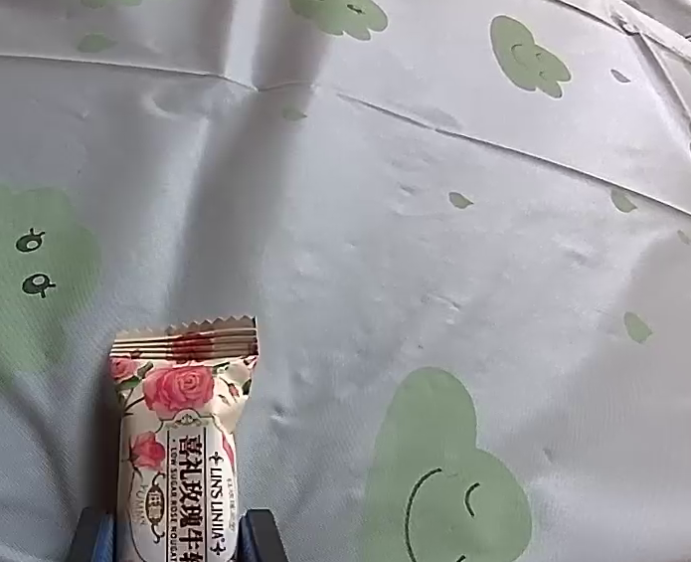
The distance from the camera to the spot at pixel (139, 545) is 97 mm.
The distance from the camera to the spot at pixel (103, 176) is 166 mm.
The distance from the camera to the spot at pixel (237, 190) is 176 mm.
